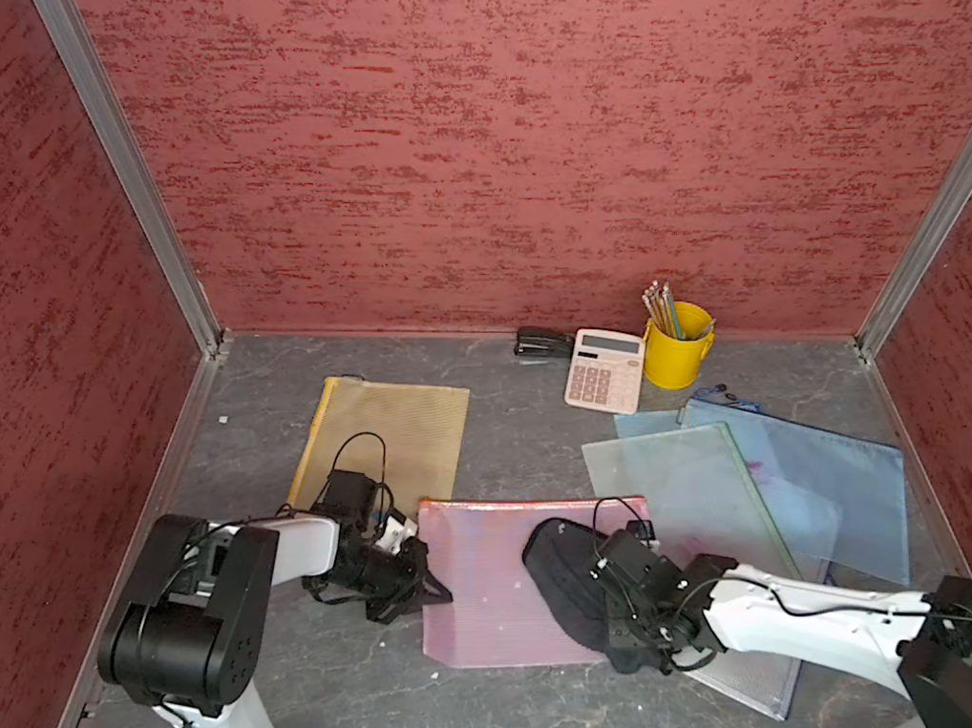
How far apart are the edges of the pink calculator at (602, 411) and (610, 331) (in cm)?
14.8
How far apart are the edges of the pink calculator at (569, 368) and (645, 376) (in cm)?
12.6
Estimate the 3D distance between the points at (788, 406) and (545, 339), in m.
0.42
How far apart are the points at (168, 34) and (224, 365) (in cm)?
53.1
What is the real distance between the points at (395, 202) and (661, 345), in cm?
46.8
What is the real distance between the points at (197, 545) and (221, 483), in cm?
53.5
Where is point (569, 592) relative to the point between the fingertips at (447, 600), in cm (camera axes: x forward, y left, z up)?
-0.6, -16.2, 1.2
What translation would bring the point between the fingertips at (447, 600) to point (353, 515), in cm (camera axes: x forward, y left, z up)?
-11.8, 9.8, 13.3
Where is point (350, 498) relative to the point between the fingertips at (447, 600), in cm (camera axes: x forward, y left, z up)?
-10.7, 10.4, 15.1
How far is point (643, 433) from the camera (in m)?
1.10
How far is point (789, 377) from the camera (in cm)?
118.1
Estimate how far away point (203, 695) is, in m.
0.48
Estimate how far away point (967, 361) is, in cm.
101.5
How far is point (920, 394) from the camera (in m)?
1.12
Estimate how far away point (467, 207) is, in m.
1.05
